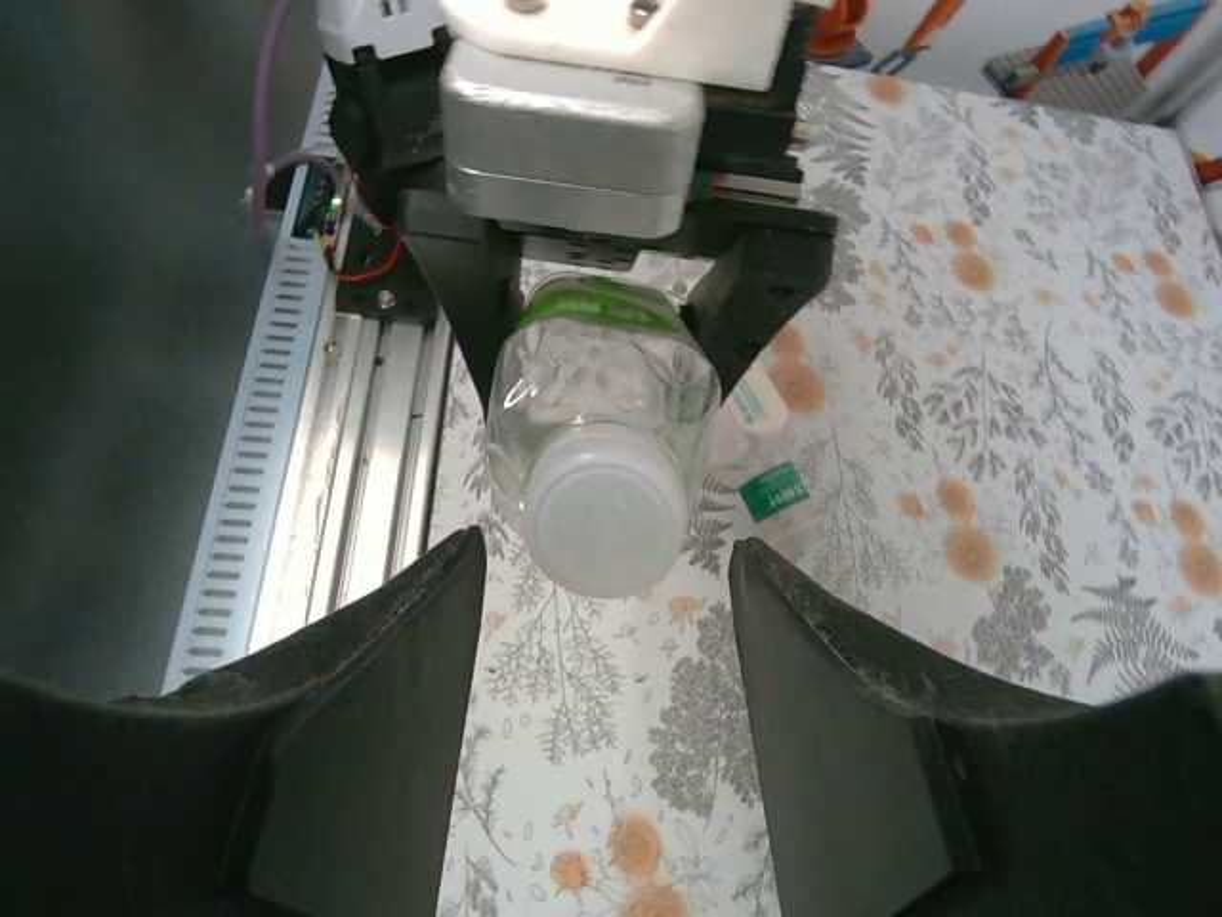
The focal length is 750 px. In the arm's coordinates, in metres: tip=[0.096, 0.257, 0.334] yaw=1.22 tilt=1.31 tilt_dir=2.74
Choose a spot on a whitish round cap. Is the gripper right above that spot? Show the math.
Whitish round cap: at (608, 512)
Going straight down, the gripper lands at: (605, 552)
Error right in the image ~ 0.000 m
Error up in the image ~ 0.006 m
Image right, in the arm's axes = (cos(yaw), sin(yaw)) = (cos(1.22), sin(1.22)) = (0.344, 0.939)
Image up, in the arm's axes = (-sin(yaw), cos(yaw)) = (-0.939, 0.344)
Move = error right * image right + error up * image up = 0.000 * (0.344, 0.939) + 0.006 * (-0.939, 0.344) = (-0.006, 0.002) m
New position = tip + move = (0.096, 0.257) + (-0.006, 0.002) = (0.090, 0.259) m
Length of the move = sqrt((-0.006)**2 + 0.002**2) = 0.006 m
Lined up (within 0.02 m)? 0.006 < 0.02, so yes
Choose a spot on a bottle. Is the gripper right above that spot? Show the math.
Bottle: at (592, 413)
Going straight down, the gripper lands at: (605, 552)
Error right in the image ~ -0.003 m
Error up in the image ~ 0.029 m
Image right, in the arm's axes = (cos(yaw), sin(yaw)) = (cos(1.22), sin(1.22)) = (0.344, 0.939)
Image up, in the arm's axes = (-sin(yaw), cos(yaw)) = (-0.939, 0.344)
Move = error right * image right + error up * image up = -0.003 * (0.344, 0.939) + 0.029 * (-0.939, 0.344) = (-0.028, 0.007) m
New position = tip + move = (0.096, 0.257) + (-0.028, 0.007) = (0.068, 0.264) m
Length of the move = sqrt((-0.028)**2 + 0.007**2) = 0.029 m
Lined up (within 0.02 m)? 0.029 >= 0.02, so no
